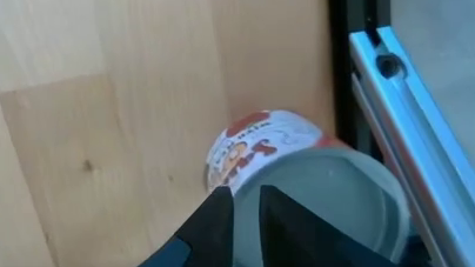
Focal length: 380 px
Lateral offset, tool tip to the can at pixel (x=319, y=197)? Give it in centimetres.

right by 3 centimetres

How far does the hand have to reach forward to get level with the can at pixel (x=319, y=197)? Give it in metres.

0.02 metres

